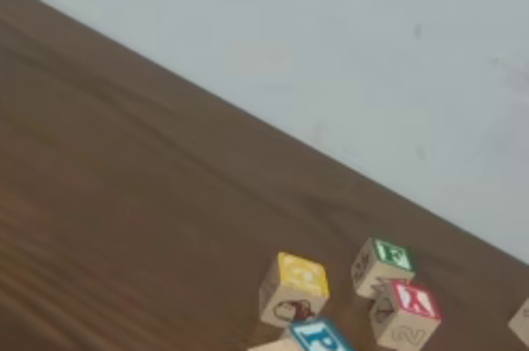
Query: Any idea how wide the shell-sided cube at (405, 309) is?
Result: 4.2 centimetres or so.
Query: I'd like the distance from the camera to the shell-sided cube at (405, 309).
Result: Approximately 41.7 centimetres.
